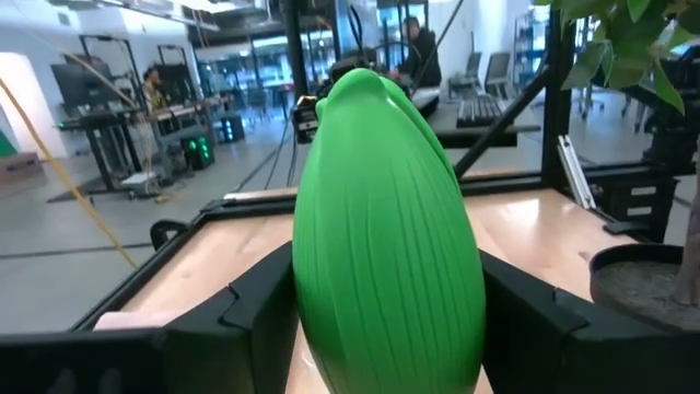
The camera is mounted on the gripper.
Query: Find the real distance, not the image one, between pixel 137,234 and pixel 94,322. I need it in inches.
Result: Straight-line distance, pixel 137,234 to pixel 94,322: 105.1 inches.
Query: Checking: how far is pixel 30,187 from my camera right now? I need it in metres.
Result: In camera coordinates, pixel 30,187 has a depth of 4.478 metres.
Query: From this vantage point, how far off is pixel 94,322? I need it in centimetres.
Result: The z-distance from the camera to pixel 94,322 is 43.2 centimetres.
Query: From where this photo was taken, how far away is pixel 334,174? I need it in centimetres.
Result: From the viewpoint of this photo, pixel 334,174 is 7.6 centimetres away.
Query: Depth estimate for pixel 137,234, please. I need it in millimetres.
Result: The estimated depth of pixel 137,234 from the camera is 2730 millimetres.
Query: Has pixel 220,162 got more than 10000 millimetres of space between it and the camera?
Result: no
